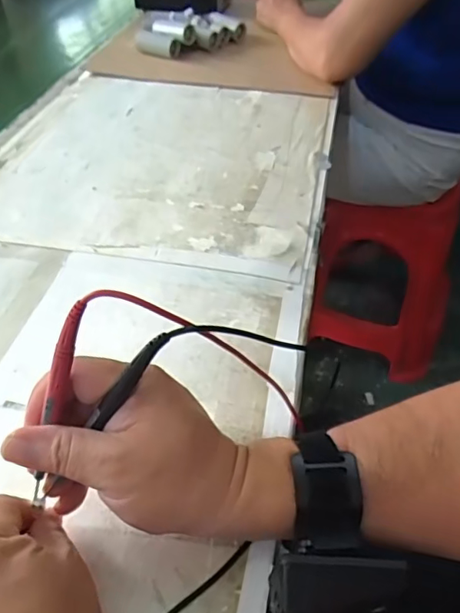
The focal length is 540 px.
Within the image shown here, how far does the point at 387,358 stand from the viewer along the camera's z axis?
52.93 inches

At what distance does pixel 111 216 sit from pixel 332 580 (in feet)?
1.40

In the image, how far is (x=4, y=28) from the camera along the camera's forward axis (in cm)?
136.1

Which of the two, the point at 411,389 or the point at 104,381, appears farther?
the point at 411,389

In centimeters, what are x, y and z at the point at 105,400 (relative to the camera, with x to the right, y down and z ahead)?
(-6.7, 5.0, 28.4)

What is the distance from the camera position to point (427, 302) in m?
1.26

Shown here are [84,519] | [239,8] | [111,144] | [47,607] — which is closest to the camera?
[47,607]

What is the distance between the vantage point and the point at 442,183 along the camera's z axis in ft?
3.42

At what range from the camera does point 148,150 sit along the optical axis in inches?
27.69

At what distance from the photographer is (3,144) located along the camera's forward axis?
0.71m

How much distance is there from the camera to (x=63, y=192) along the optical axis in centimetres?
62.1

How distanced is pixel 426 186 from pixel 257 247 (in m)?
0.64

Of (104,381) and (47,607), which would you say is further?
(104,381)

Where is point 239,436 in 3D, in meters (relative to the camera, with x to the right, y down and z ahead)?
(0.006, 0.094, 0.388)

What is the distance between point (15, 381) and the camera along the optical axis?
419mm

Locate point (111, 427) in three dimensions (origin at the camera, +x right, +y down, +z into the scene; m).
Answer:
(-0.063, 0.065, 0.283)

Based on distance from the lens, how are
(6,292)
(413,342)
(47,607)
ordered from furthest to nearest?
(413,342) → (6,292) → (47,607)

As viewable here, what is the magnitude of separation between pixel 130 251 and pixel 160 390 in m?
0.27

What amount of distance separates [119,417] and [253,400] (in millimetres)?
148

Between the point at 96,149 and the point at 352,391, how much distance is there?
925 millimetres

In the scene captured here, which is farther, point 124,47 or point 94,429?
point 124,47

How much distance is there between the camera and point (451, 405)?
1.015ft

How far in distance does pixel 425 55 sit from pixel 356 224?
1.176 ft
